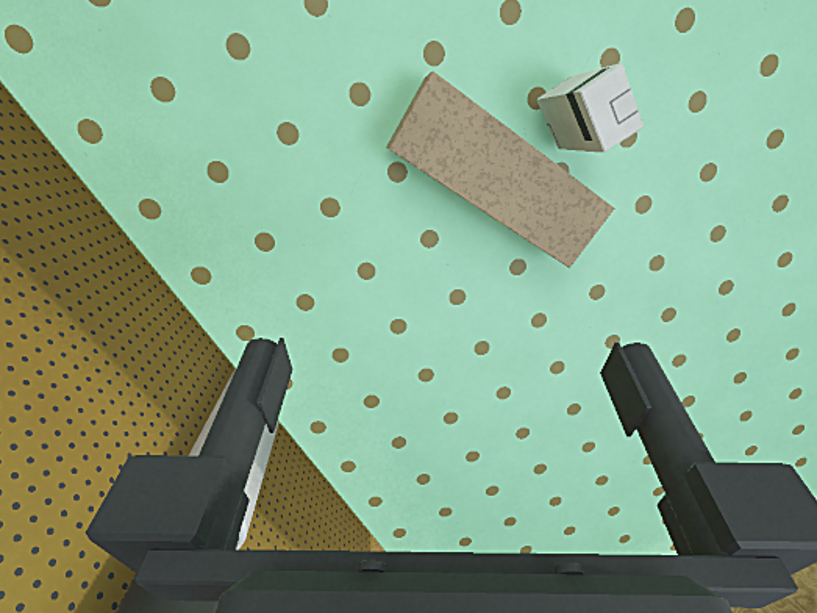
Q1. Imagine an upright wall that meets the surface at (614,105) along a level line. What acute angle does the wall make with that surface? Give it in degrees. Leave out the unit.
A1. 90

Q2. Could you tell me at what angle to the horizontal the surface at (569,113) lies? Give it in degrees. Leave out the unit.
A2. 90

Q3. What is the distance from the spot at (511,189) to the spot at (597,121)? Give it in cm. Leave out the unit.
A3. 7

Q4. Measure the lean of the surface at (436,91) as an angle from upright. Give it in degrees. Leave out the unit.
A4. 90

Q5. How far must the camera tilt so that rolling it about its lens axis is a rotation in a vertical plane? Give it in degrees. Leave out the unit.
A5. 66

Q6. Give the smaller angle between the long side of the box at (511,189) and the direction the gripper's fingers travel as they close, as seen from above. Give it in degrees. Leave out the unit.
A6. 31

